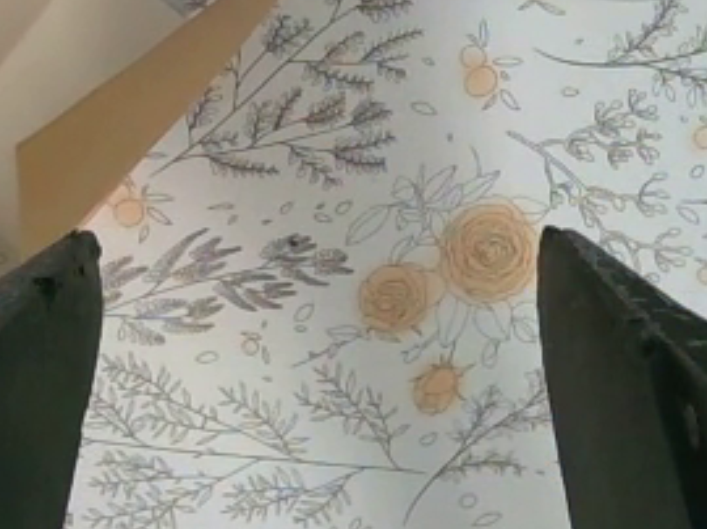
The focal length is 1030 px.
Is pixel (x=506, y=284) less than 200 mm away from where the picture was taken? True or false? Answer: false
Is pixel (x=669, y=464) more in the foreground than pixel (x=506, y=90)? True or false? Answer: true
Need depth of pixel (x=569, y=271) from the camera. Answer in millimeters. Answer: From where the picture was taken, pixel (x=569, y=271) is about 133 mm away.
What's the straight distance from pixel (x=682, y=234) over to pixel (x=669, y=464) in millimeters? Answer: As the crow flies, pixel (x=682, y=234) to pixel (x=669, y=464) is 330 mm.
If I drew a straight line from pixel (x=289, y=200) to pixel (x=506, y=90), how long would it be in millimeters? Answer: Between pixel (x=289, y=200) and pixel (x=506, y=90), the distance is 92 mm.
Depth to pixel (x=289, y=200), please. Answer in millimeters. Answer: Pixel (x=289, y=200) lies at roughly 380 mm from the camera.
